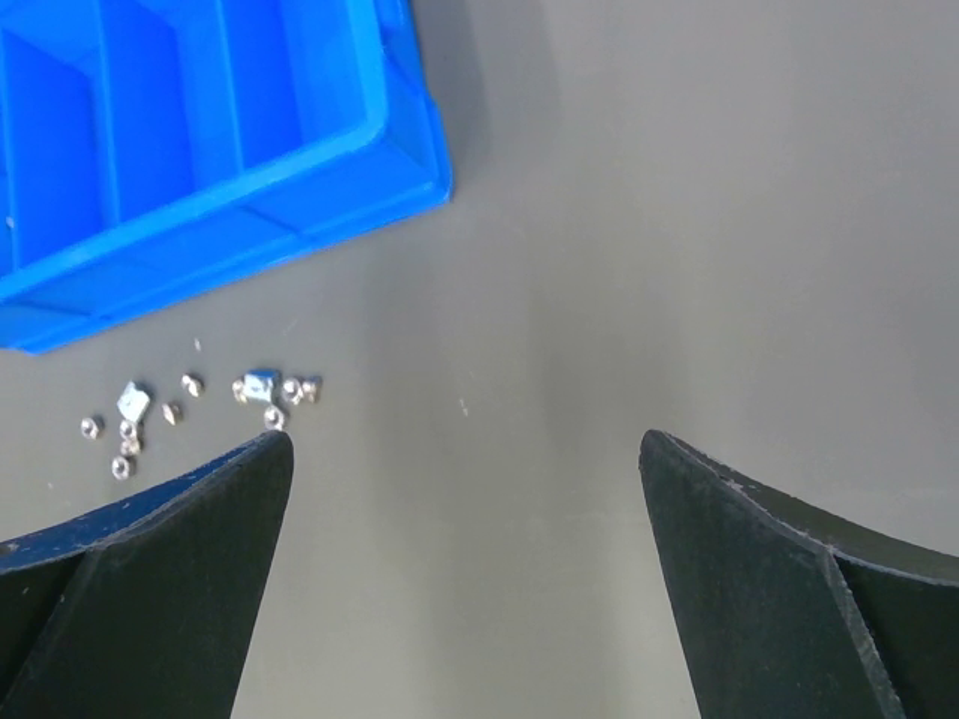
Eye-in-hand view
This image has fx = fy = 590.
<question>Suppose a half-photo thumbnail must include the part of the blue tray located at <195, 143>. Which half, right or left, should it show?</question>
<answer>Left</answer>
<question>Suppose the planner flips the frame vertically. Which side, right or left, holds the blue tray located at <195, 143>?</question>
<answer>Left</answer>
